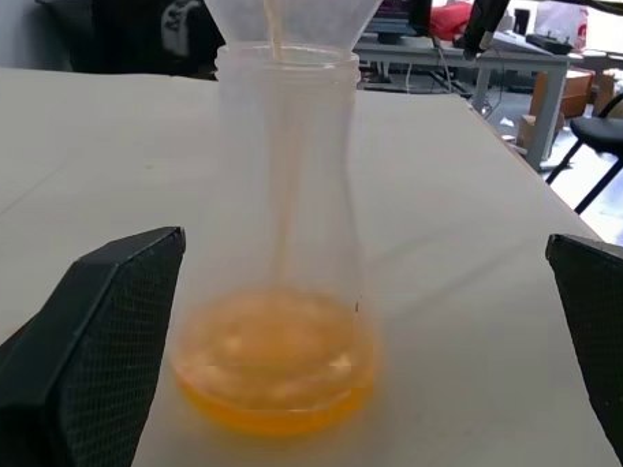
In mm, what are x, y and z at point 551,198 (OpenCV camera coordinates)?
(201, -29, 443)

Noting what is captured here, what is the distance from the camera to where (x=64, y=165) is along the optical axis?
43.3 centimetres

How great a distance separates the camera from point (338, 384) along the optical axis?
8.21 inches

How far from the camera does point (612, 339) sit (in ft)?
0.257

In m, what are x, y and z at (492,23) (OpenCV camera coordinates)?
(0.070, -0.081, 0.202)

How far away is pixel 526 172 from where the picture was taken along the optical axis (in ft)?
1.644

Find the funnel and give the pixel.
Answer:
[288, 11]

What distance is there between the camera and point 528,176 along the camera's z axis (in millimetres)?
489

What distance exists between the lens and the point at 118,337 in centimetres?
7.1

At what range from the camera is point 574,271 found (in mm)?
92

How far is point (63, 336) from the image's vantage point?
6.2 cm

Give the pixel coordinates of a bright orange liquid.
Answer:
(275, 362)

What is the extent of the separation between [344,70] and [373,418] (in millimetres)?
130
